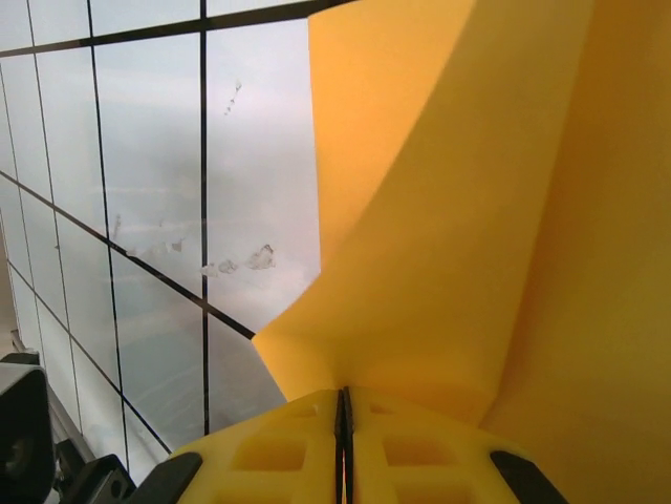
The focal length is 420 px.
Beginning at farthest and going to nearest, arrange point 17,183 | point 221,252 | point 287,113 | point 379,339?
1. point 17,183
2. point 221,252
3. point 287,113
4. point 379,339

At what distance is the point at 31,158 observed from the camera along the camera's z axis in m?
0.31

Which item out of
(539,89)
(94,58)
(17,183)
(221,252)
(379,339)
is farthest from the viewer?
(17,183)

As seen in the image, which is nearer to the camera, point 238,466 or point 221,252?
point 238,466

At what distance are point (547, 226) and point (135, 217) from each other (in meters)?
0.18

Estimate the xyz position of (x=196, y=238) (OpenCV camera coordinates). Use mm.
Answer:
(-53, -7, 160)

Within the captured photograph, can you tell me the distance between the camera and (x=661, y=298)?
64 mm

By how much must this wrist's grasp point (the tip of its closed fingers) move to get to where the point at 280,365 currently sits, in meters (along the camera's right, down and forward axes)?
(-0.017, -0.005, 0.017)

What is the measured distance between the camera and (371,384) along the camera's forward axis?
0.277 ft

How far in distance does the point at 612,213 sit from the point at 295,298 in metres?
0.08

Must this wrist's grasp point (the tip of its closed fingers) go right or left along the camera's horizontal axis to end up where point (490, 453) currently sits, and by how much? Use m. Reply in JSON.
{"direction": "right", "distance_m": 0.021}

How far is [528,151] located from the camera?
0.06 m

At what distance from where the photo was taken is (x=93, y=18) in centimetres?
19.1

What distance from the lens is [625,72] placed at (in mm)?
63

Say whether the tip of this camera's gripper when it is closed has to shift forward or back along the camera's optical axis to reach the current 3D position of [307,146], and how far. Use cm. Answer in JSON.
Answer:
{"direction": "forward", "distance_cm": 1.7}

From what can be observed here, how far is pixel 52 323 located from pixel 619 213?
416 mm

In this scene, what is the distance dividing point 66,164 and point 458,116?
0.27 m

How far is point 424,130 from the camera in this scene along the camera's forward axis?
71 millimetres

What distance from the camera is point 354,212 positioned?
0.09 meters

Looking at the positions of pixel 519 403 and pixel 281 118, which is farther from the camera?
pixel 281 118

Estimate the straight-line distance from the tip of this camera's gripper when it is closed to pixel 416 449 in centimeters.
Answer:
2.6

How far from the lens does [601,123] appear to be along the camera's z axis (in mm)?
66

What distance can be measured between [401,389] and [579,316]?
3.5 cm

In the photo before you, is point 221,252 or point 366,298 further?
point 221,252

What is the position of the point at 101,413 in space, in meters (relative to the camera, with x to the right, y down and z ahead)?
(-0.172, 0.115, 0.301)

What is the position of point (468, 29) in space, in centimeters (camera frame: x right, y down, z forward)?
(2.0, -3.5, 6.3)

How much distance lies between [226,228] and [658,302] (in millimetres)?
120
